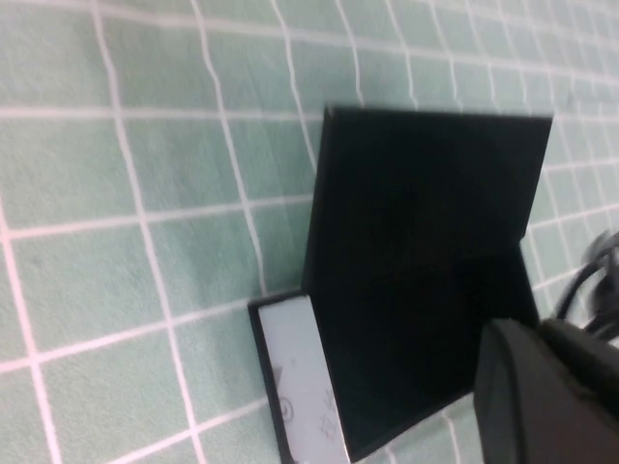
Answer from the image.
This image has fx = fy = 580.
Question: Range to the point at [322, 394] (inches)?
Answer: About 8.5 in from the camera.

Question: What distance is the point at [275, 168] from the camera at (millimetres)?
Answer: 265 mm or so.

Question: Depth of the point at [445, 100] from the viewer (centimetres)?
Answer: That's 36.9 cm.

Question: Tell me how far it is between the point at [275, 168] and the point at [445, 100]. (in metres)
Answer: The distance is about 0.156 m.

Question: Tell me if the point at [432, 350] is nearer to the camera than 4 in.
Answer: No.

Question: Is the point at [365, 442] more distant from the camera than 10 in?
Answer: No.

